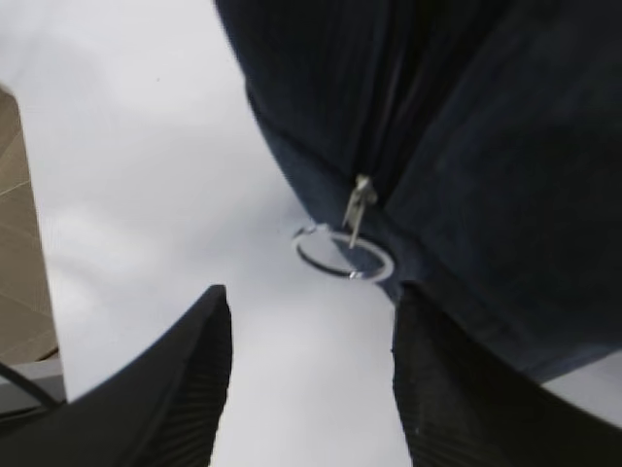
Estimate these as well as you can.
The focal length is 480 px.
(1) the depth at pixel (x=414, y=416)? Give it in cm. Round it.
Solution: around 10 cm
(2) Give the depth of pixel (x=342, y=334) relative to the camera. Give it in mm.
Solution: around 211 mm
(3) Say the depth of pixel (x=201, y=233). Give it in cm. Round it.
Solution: around 25 cm
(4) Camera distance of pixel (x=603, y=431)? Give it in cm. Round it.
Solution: around 6 cm
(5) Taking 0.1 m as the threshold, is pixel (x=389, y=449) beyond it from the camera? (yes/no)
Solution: yes
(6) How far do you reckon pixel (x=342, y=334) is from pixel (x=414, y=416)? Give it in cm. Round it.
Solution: around 11 cm
